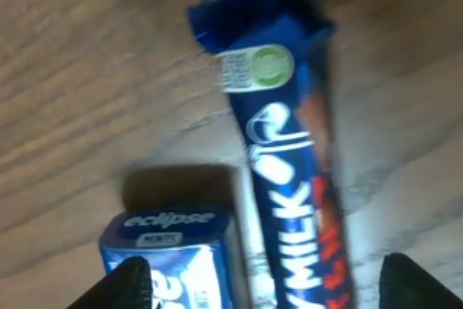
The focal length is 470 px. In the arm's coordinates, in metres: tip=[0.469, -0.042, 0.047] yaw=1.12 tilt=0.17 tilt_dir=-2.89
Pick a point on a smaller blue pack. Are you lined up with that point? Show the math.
Smaller blue pack: at (185, 238)
Spot straight below the gripper: (271, 223)
Gap right in the image ≈ -0.026 m
Gap up in the image ≈ -0.013 m
Image right, in the arm's axes = (cos(yaw), sin(yaw)) = (cos(1.12), sin(1.12)) = (0.436, 0.900)
Image up, in the arm's axes = (-sin(yaw), cos(yaw)) = (-0.900, 0.436)
Move = gap right × image right + gap up × image up = -0.026 × (0.436, 0.900) + (-0.013) × (-0.900, 0.436) = (0.000, -0.029) m
Target = tip + move = (0.469, -0.042) + (0.000, -0.029) = (0.469, -0.071) m
Distance to move = √(0.000² + (-0.029)²) = 0.029 m
Lined up (within 0.02 m)? 0.029 ≥ 0.02, so no
